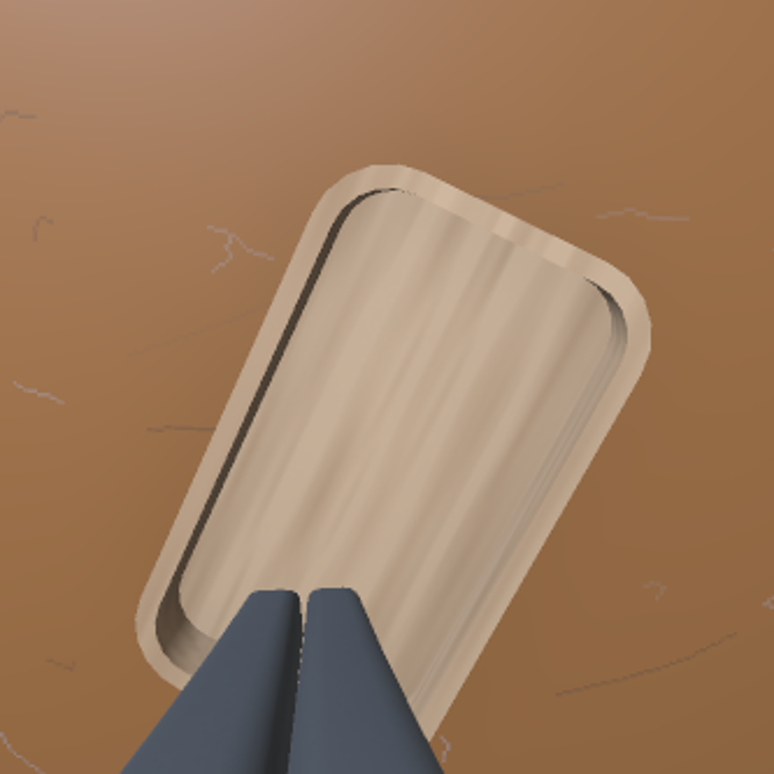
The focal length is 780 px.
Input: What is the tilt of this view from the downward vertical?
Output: Approximately 13°.
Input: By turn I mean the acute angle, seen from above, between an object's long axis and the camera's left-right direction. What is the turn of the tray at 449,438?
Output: Approximately 64°.
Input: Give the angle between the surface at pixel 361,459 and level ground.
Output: Approximately 0°.
